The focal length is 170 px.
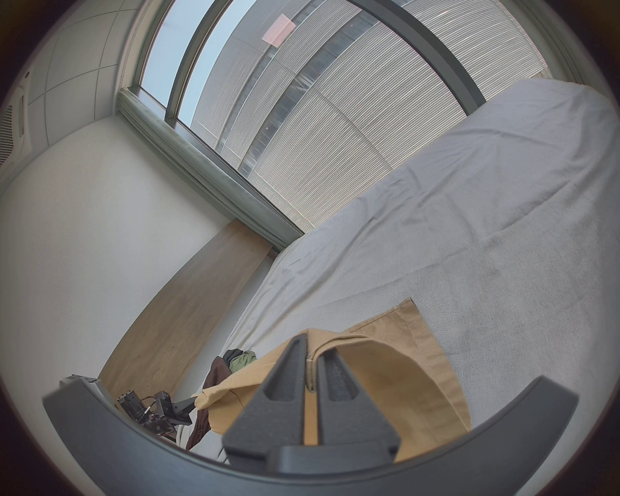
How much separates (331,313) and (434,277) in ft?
0.746

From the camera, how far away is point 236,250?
3.855 ft

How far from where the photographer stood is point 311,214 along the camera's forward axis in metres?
1.187

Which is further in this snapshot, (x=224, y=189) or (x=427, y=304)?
(x=224, y=189)

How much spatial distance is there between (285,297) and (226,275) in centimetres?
61.9

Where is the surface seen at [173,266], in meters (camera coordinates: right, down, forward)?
(-0.881, 0.115, 0.898)

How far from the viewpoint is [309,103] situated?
2.526 feet

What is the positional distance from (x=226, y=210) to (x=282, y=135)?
0.713m

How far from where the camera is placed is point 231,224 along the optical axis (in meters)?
1.253

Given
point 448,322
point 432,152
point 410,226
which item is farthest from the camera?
point 432,152

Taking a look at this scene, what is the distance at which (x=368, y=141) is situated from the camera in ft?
2.609

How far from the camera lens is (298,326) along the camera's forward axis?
0.432 m

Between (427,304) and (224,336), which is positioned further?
(224,336)

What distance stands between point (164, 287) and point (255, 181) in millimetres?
958

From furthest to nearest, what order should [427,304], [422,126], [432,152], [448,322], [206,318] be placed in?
[206,318] → [422,126] → [432,152] → [427,304] → [448,322]

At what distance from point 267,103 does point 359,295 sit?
118.0cm

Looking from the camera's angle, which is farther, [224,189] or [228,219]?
[228,219]

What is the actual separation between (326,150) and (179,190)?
3.956ft

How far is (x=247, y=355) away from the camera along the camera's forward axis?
0.462 meters

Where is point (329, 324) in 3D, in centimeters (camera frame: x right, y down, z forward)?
(4.4, 16.5, 34.3)

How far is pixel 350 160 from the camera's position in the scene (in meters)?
0.895

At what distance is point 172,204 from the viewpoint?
1052 millimetres

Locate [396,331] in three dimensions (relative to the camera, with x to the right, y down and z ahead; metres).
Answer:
(0.125, 0.119, 0.209)
